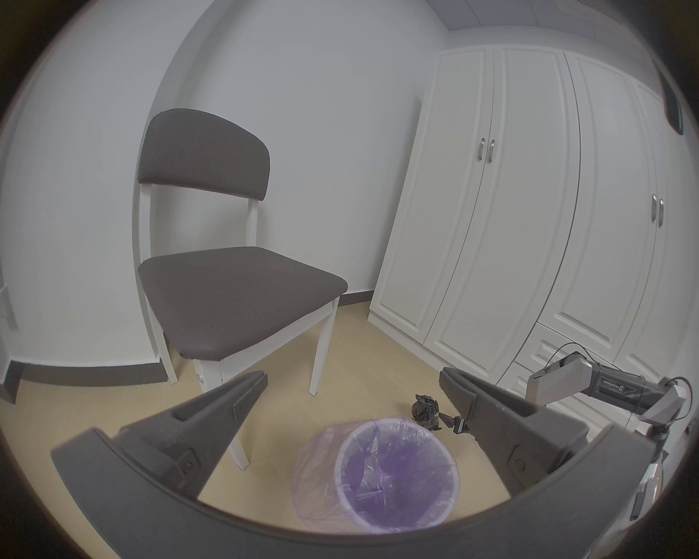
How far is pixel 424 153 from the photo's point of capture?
0.81m

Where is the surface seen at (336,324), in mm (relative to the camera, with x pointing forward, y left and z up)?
(1069, 73, -251)

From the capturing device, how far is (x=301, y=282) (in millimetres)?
379

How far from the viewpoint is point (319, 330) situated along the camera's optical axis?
3.192ft

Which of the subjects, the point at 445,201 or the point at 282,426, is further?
the point at 445,201

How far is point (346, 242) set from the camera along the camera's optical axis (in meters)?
1.10

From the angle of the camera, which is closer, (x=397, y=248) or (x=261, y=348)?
(x=261, y=348)

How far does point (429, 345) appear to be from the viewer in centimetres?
86.7

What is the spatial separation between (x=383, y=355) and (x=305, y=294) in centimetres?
70.3

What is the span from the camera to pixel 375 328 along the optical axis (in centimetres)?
113.1

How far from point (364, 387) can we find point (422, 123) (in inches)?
51.50

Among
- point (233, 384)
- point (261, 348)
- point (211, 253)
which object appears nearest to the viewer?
point (233, 384)

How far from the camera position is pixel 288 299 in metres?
0.30

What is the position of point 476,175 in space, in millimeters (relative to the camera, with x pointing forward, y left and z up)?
(647, -547, 453)

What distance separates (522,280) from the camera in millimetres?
558

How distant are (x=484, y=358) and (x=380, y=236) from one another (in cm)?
95.2

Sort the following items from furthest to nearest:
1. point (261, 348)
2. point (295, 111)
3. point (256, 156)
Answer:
point (295, 111), point (256, 156), point (261, 348)

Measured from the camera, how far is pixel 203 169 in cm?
35.3

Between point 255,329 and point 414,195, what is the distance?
94.4cm

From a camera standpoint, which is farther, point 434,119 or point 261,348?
point 434,119

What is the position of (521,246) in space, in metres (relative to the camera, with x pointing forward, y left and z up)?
(0.552, -0.656, 0.128)

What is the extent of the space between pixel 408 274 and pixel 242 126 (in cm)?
99.7

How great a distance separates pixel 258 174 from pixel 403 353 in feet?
3.33
